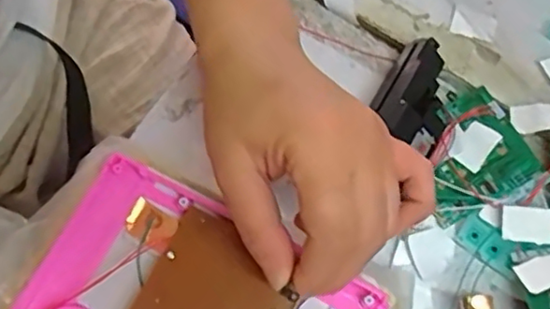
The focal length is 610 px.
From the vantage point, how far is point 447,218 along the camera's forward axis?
363 mm

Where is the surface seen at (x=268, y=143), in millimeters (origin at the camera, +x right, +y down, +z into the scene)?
(-2, -4, 259)

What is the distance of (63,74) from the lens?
441 mm

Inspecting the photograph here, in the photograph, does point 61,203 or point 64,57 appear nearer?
point 61,203

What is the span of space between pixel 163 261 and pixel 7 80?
0.599 ft

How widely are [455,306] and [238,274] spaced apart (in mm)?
132

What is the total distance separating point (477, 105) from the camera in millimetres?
389

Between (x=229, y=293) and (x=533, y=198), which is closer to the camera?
(x=229, y=293)

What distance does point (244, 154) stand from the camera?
0.879ft

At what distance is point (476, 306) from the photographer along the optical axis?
1.114ft

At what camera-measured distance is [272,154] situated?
0.858ft

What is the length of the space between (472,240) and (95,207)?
0.218 meters

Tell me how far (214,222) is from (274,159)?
0.240ft

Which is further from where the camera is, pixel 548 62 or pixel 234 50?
pixel 548 62

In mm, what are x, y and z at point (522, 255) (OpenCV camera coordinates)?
(143, 58, 348)

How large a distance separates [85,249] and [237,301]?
85 millimetres

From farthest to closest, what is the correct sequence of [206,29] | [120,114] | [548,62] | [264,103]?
[120,114] > [548,62] > [206,29] > [264,103]

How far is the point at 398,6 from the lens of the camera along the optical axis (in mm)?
410

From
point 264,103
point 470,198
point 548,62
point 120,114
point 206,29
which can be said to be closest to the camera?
point 264,103

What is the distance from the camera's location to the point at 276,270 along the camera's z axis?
0.265 m

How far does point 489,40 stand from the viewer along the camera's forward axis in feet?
1.312

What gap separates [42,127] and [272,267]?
0.814ft

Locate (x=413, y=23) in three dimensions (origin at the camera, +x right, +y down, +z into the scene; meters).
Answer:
(0.092, -0.086, 0.407)
